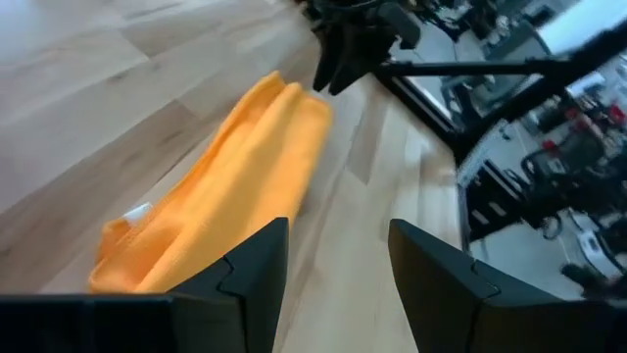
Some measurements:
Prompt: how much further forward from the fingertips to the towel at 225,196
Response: It's 5.1 inches.

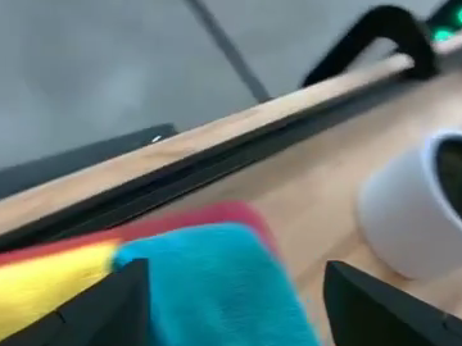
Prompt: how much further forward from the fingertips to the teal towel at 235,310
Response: It's 2.5 inches.

